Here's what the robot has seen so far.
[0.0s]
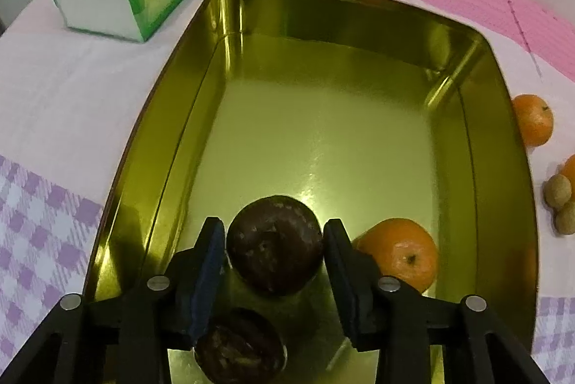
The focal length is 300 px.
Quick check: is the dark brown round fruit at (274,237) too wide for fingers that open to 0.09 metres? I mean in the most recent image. no
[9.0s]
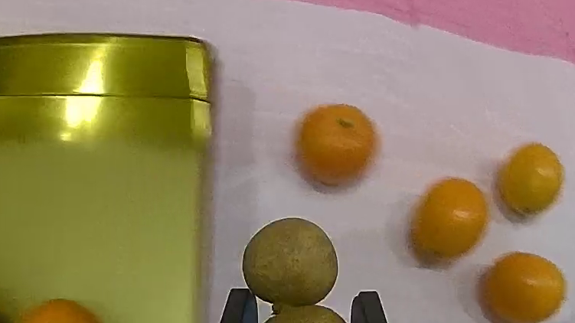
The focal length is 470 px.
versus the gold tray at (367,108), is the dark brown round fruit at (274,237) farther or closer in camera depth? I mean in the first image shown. closer
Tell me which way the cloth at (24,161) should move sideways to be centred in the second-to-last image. right
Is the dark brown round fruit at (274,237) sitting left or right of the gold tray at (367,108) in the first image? left
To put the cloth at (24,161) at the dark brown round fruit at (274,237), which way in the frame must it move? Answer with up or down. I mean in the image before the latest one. down
